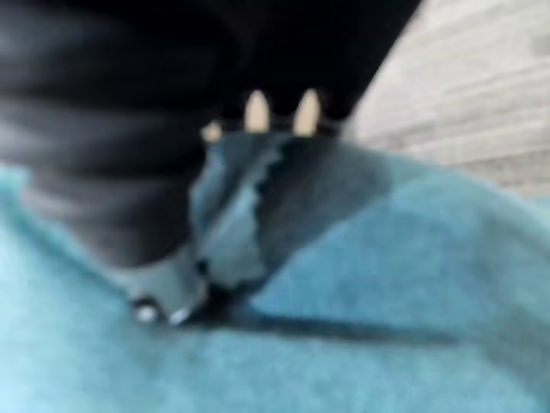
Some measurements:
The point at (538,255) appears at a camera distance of 105 millimetres.
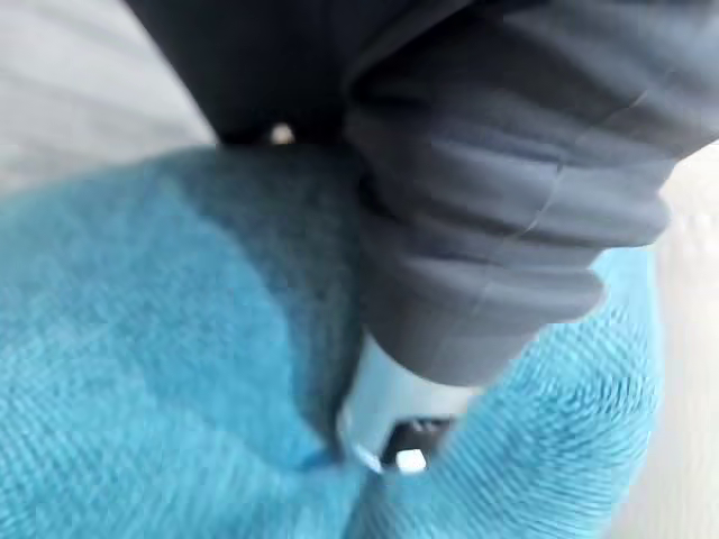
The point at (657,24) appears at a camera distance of 71 millimetres.
